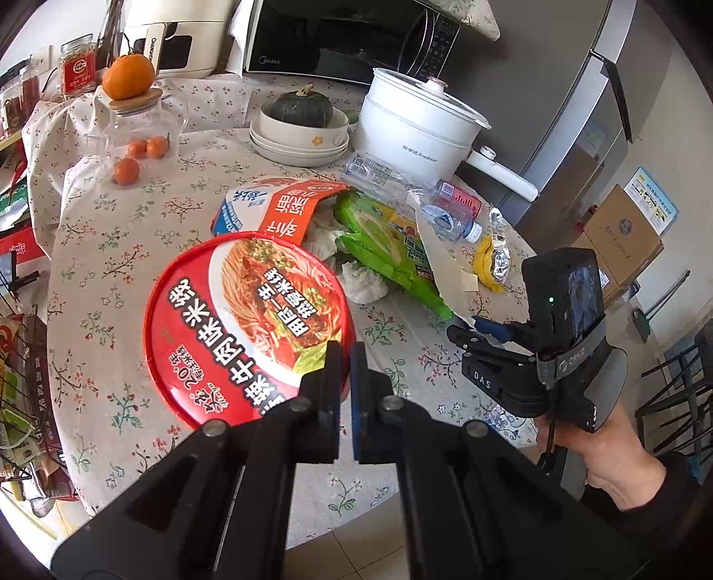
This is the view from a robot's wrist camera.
- Which one is more in the foreground, pixel (528, 414) or pixel (484, 383)?
- Pixel (528, 414)
- Which one is more in the foreground, pixel (488, 284) or pixel (305, 431)?
- Pixel (305, 431)
- Which one is more in the foreground, pixel (154, 421) or pixel (339, 69)?
- Pixel (154, 421)
- distance camera pixel (296, 450)
- 6.6 cm
- Let me check the distance from pixel (296, 450) to pixel (528, 414).
- 15.8 cm
- How far apart, point to point, are pixel (484, 383) and pixel (488, 284)?
- 21.9 cm
- How far is pixel (339, 69) located from pixel (154, 421)?
- 63.5 cm
